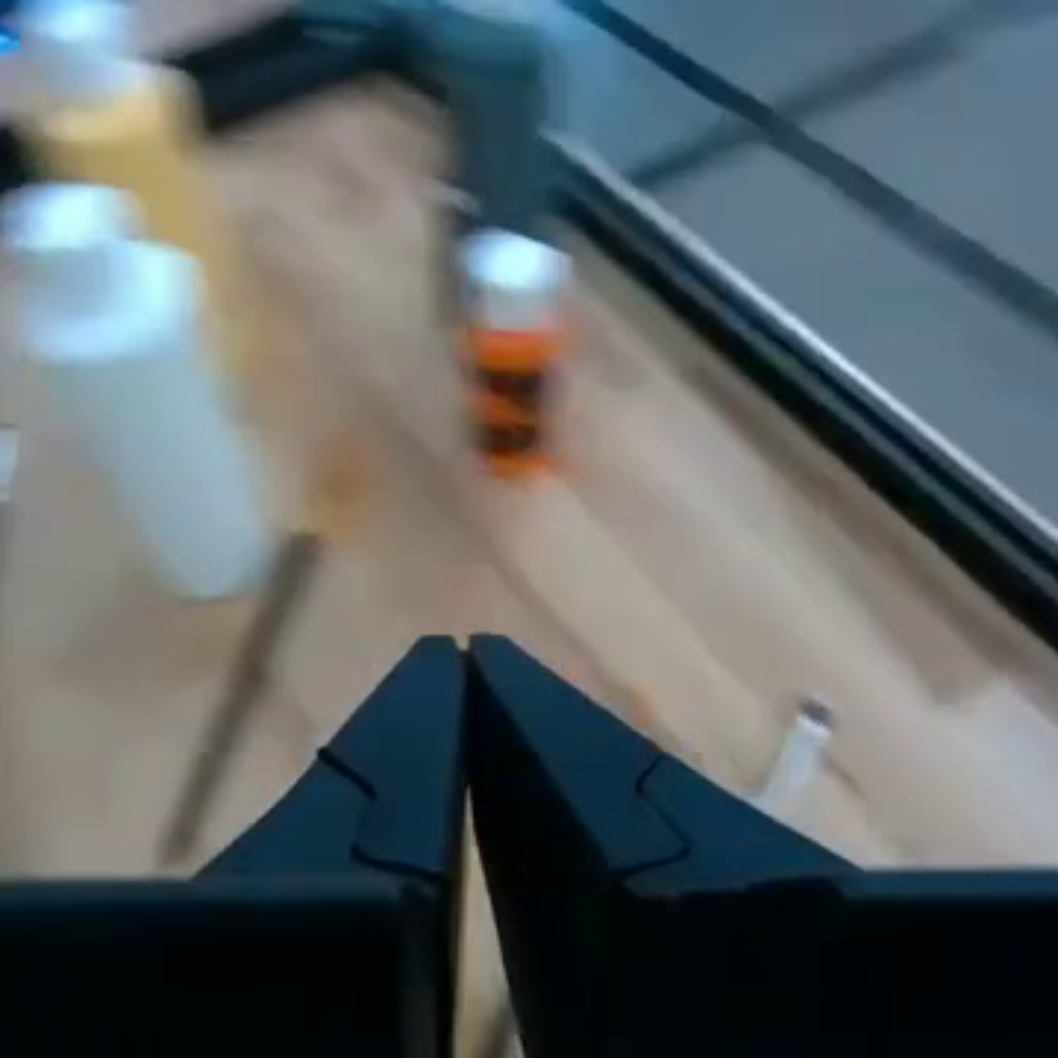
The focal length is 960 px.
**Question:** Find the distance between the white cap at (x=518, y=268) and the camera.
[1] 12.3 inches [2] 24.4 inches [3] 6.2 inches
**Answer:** 1

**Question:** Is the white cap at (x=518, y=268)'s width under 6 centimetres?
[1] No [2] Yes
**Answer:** 2

